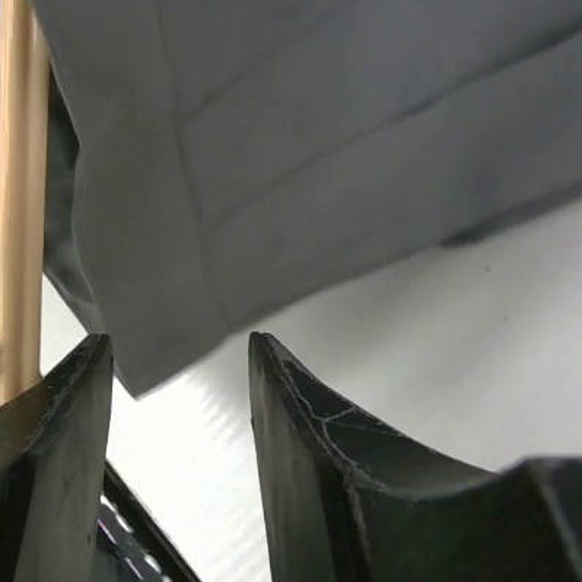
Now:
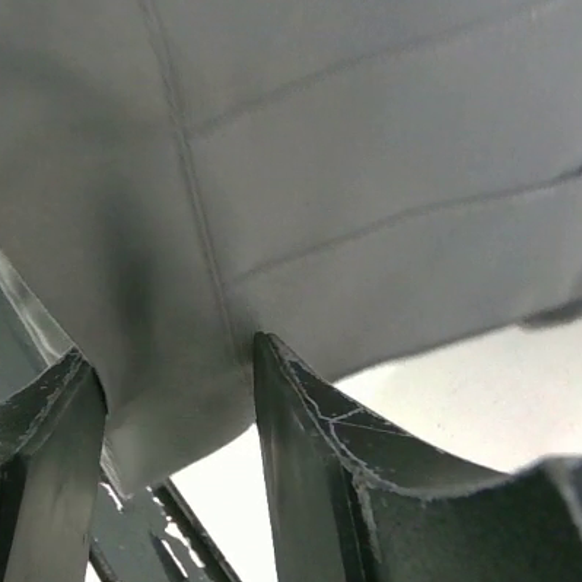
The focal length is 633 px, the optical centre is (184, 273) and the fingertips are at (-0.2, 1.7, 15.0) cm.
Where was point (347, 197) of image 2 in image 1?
[282, 149]
